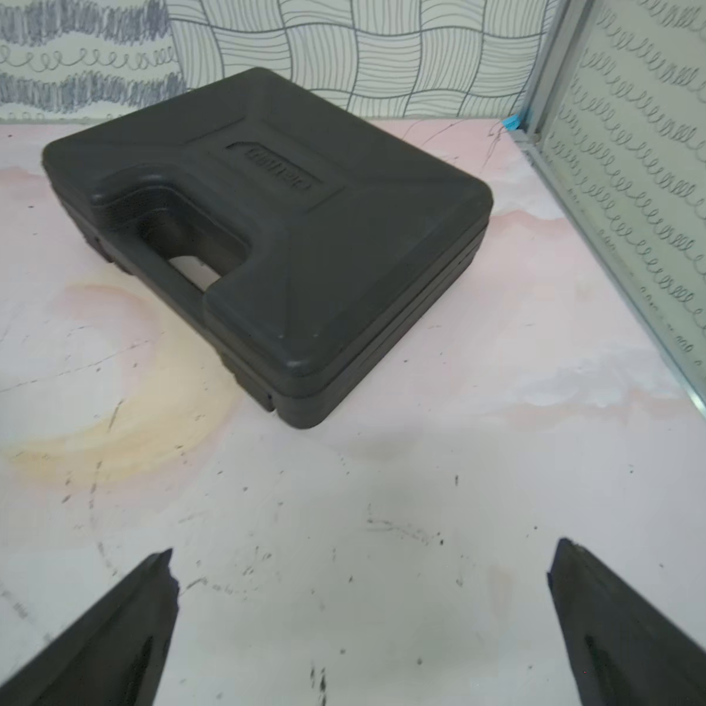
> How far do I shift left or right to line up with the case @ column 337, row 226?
Left 1.4 centimeters.
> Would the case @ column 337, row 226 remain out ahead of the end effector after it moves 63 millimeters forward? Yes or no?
Yes.
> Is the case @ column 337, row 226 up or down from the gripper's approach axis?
Up.
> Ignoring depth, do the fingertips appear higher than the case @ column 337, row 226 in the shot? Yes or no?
No.
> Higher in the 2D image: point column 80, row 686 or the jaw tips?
The jaw tips.
